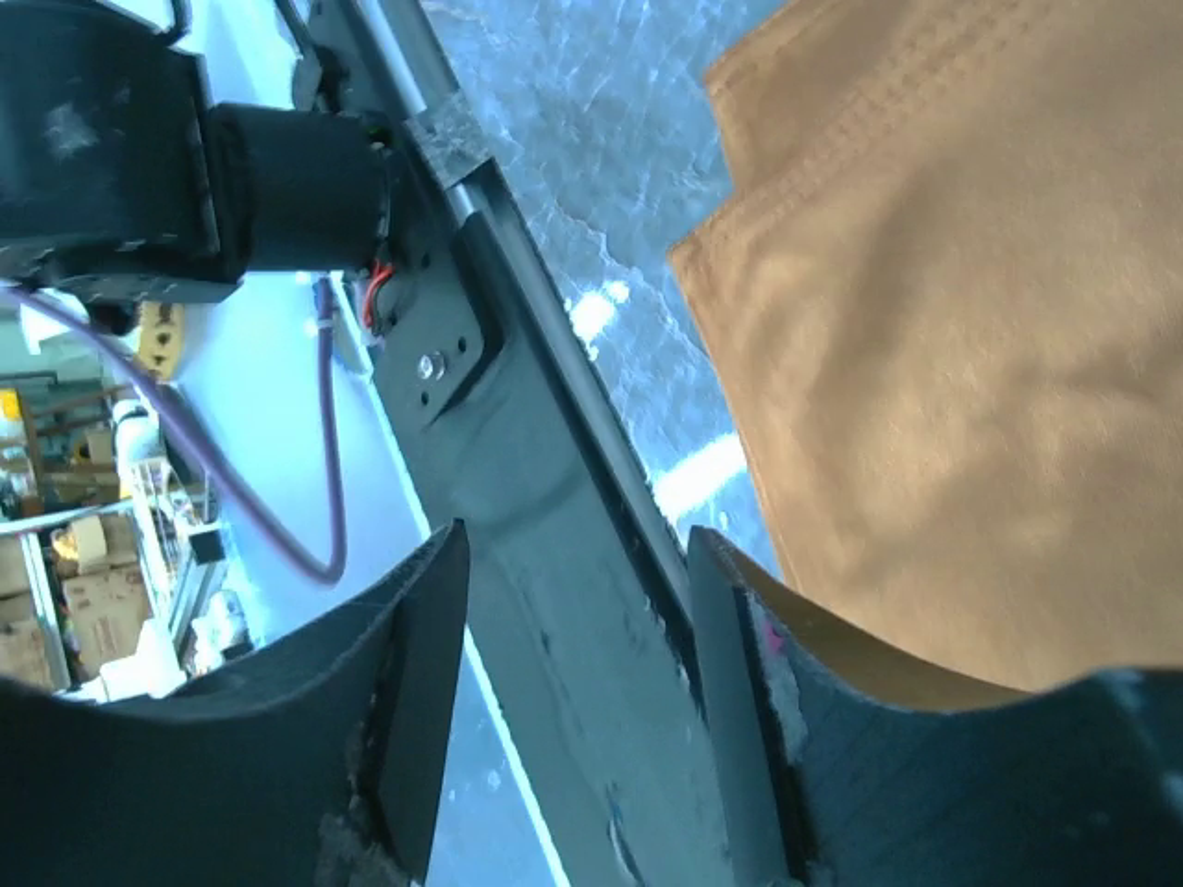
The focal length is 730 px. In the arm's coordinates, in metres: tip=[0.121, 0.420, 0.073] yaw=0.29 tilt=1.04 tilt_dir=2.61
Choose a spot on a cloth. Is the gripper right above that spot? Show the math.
Cloth: at (934, 281)
Going straight down, the gripper lands at: (757, 495)
Error right in the image ≈ 0.042 m
Error up in the image ≈ 0.054 m
Image right, in the arm's axes = (cos(yaw), sin(yaw)) = (cos(0.29), sin(0.29)) = (0.958, 0.286)
Image up, in the arm's axes = (-sin(yaw), cos(yaw)) = (-0.286, 0.958)
Move = error right × image right + error up × image up = 0.042 × (0.958, 0.286) + 0.054 × (-0.286, 0.958) = (0.025, 0.064) m
Goal = tip + move = (0.121, 0.420) + (0.025, 0.064) = (0.146, 0.484) m
Distance to move = √(0.025² + 0.064²) = 0.069 m
Lined up (within 0.02 m)? 0.069 ≥ 0.02, so no
